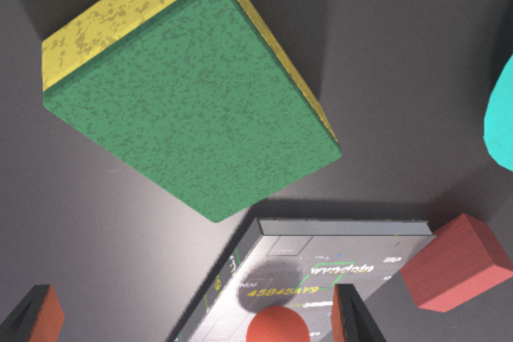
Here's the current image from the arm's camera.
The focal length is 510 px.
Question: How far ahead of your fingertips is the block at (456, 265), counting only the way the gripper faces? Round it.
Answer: Around 17 cm

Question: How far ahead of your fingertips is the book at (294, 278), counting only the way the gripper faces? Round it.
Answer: Around 16 cm

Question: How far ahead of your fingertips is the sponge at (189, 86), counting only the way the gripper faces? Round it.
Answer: Around 7 cm

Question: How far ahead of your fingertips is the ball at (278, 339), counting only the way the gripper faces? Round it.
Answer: Around 13 cm

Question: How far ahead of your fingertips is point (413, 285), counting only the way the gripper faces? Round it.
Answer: Around 18 cm

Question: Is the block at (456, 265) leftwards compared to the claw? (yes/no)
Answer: No

